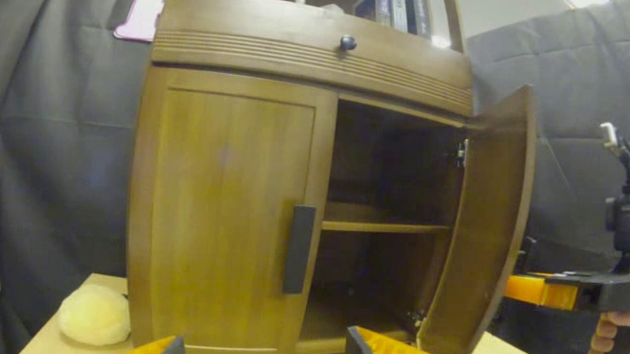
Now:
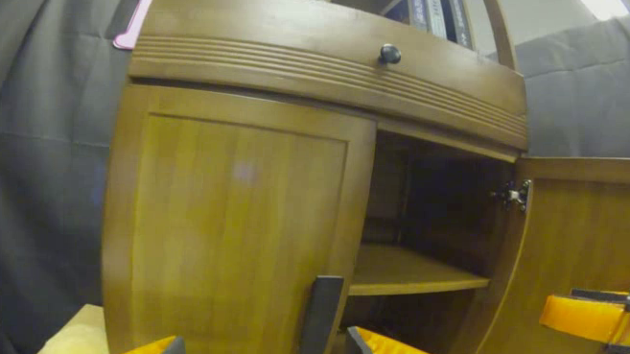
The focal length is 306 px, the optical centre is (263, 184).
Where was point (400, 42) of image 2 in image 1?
[359, 33]
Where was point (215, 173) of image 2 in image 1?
[217, 132]
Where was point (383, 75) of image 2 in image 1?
[344, 58]
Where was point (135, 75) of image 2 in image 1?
[156, 60]
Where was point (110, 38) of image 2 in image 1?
[111, 29]
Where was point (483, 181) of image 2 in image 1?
[437, 144]
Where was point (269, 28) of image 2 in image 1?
[257, 25]
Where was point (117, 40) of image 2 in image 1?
[117, 31]
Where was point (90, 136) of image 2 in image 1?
[95, 117]
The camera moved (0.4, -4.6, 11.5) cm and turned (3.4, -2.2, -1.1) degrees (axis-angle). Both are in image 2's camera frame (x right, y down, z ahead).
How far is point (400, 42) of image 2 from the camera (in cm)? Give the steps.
Same point in image 1: (359, 33)
Lens distortion: too large to triangulate
Depth ≈ 34.1 cm
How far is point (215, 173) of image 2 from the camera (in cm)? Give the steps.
Same point in image 1: (217, 132)
Lens distortion: too large to triangulate
Depth ≈ 31.9 cm
